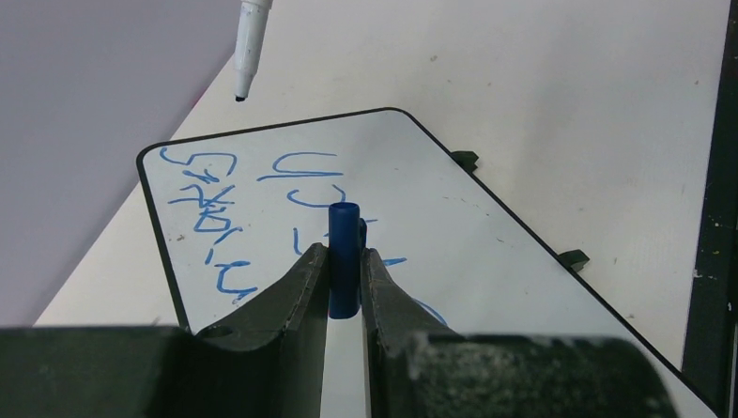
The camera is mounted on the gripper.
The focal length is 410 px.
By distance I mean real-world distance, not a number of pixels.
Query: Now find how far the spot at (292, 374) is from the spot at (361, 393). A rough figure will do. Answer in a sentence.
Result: Measured in 3D, the distance from the spot at (361, 393) to the spot at (292, 374) is 19 cm.
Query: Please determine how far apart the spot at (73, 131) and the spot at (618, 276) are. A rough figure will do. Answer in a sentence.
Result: In the real scene, the spot at (73, 131) and the spot at (618, 276) are separated by 67 cm, point to point.
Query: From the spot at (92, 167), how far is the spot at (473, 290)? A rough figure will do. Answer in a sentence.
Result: From the spot at (92, 167) to the spot at (473, 290) it is 56 cm.
